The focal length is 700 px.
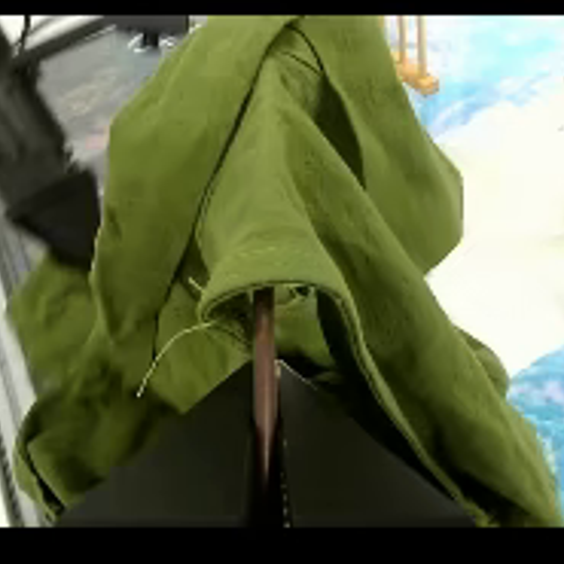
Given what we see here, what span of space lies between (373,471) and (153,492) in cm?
3.3

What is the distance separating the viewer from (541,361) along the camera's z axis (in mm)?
531

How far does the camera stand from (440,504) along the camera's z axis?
0.10 m

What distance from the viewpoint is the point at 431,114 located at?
0.78 meters

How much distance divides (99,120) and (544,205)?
0.56 metres

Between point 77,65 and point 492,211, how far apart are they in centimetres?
67.8

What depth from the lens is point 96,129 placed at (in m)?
0.89

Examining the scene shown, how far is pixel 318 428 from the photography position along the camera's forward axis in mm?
119

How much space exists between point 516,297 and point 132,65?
65.8 centimetres

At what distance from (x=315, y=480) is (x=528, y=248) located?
538 millimetres

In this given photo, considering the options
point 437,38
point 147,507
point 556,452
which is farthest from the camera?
point 437,38

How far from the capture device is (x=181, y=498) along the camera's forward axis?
0.10m

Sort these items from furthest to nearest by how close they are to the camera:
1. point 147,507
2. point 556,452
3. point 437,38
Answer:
point 437,38, point 556,452, point 147,507

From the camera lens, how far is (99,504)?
101 millimetres

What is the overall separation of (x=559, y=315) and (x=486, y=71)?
0.38m

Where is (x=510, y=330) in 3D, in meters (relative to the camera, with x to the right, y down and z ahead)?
(0.179, 0.038, 0.553)

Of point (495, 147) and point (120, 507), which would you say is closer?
point (120, 507)

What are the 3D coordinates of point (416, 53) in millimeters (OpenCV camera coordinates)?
(162, -277, 867)

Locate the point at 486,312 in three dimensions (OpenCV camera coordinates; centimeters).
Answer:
(16.4, 2.5, 56.6)

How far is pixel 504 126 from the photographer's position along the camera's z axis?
0.67 m

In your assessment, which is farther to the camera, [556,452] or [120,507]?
[556,452]

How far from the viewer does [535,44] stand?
84.1 cm

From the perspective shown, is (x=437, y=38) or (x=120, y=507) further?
(x=437, y=38)
